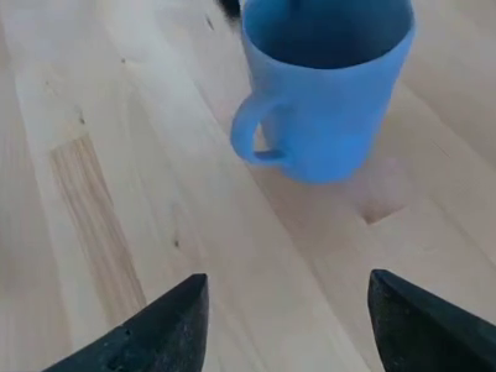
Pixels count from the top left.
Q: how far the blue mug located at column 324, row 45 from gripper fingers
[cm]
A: 18.4 cm.
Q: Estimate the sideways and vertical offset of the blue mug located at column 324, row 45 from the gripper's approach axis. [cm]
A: 3.2 cm to the right, then 7.1 cm up.
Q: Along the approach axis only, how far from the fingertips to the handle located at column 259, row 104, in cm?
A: 11.5 cm.
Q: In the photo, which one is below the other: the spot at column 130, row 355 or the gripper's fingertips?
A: The spot at column 130, row 355.
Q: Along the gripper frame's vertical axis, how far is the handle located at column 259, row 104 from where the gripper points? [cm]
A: 4.0 cm up.
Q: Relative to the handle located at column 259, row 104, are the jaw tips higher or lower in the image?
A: Lower.
